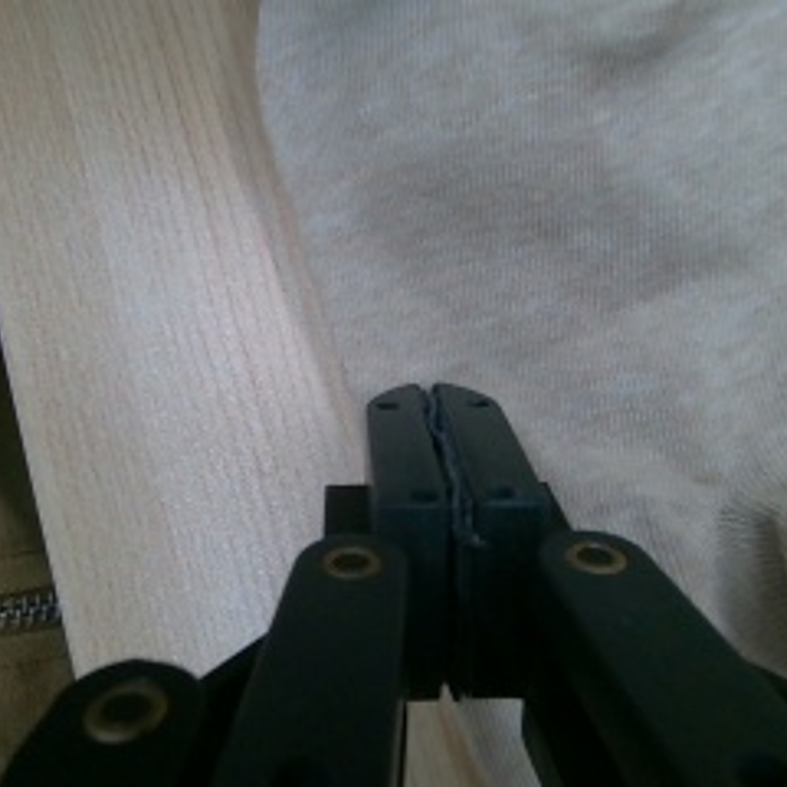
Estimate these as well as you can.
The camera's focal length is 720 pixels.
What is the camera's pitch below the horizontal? 83°
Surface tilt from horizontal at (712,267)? 0°
